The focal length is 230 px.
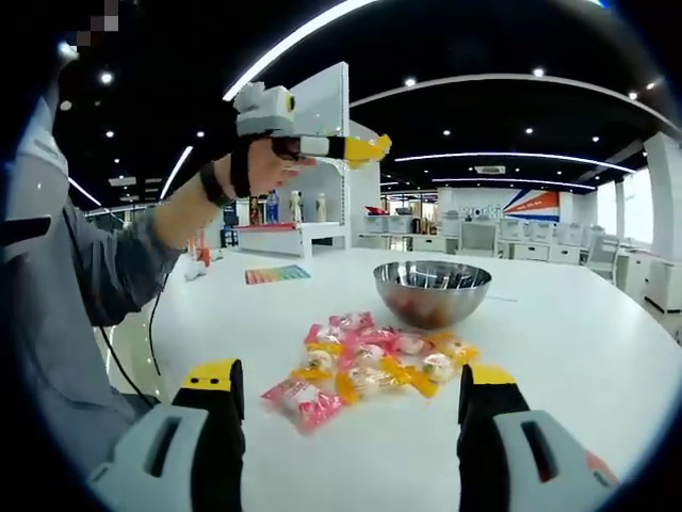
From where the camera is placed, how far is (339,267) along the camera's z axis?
0.839 m

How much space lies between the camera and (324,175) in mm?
1297

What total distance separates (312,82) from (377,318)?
1.739 metres

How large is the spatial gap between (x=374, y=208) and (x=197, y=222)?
279.6 cm

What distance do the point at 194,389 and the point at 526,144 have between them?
18.163 ft

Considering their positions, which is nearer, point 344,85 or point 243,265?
point 243,265

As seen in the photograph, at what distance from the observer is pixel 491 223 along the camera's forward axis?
193.8 centimetres

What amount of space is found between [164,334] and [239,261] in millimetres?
747

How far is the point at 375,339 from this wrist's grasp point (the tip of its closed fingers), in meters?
0.159

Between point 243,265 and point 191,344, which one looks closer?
point 191,344

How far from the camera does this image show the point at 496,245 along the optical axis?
6.352 ft

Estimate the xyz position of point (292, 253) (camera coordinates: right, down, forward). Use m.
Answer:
(-0.297, -0.020, 1.117)

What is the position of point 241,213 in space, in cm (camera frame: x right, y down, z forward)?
(-385.6, -152.9, 715.0)

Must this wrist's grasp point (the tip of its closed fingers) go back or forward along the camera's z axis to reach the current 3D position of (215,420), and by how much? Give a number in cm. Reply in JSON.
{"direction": "back", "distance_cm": 7.7}

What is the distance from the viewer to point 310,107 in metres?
1.345

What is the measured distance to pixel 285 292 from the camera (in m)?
0.547

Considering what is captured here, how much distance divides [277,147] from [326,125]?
1291mm

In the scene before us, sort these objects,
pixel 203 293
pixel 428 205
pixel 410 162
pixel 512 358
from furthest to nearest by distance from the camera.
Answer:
pixel 428 205, pixel 410 162, pixel 203 293, pixel 512 358

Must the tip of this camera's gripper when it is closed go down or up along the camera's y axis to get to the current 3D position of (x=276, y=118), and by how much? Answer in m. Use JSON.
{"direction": "up", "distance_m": 0.218}

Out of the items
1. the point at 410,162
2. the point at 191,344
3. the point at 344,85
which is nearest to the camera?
the point at 191,344

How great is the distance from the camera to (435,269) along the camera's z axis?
0.408 metres

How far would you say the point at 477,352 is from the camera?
23.8 cm

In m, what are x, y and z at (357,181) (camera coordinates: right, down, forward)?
(0.098, -1.122, 3.219)

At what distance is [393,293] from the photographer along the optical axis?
0.306 metres

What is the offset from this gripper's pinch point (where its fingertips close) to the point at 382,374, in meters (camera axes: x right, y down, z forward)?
(0.021, 0.068, 0.085)

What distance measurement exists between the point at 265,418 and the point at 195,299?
0.449m

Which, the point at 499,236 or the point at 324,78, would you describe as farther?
the point at 499,236
